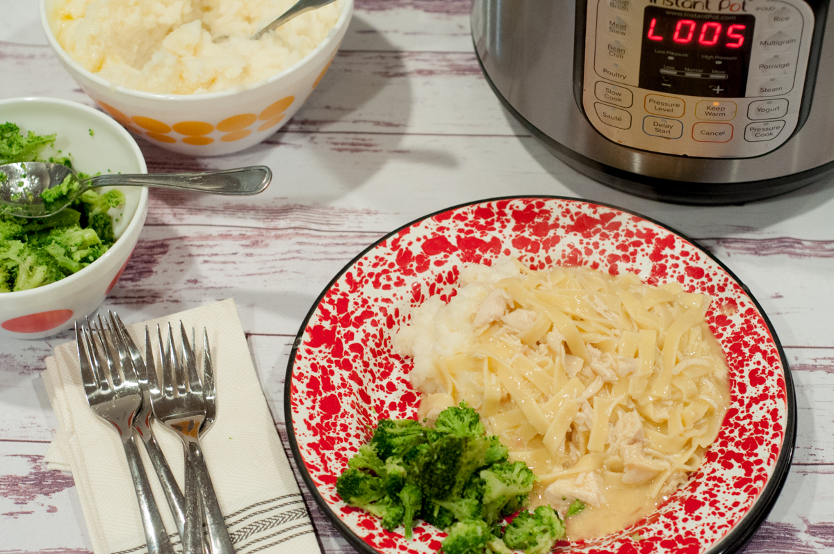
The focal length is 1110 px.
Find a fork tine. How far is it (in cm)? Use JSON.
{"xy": [190, 361], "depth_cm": 60.9}
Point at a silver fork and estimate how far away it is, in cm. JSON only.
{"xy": [146, 422], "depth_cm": 58.9}
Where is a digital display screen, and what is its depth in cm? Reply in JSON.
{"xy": [696, 53], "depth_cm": 55.8}
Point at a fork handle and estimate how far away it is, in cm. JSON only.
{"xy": [166, 480], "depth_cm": 56.6}
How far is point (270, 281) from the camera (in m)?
0.68
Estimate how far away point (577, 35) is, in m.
0.59
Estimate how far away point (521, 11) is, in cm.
61.8
